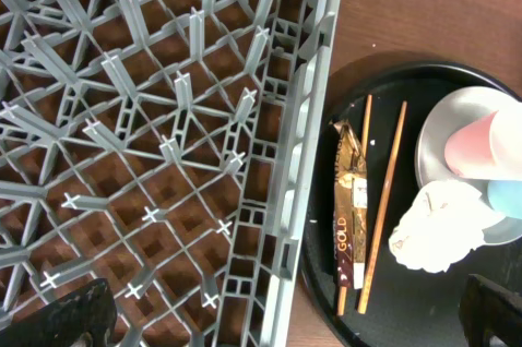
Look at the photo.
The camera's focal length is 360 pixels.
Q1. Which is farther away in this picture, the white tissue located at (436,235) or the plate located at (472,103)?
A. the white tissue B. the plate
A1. B

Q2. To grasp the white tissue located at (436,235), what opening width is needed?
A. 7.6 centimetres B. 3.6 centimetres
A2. A

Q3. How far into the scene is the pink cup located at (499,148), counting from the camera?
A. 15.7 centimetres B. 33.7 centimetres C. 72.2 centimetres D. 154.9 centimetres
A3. B

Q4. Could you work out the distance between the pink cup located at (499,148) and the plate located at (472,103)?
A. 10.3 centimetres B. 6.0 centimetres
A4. A

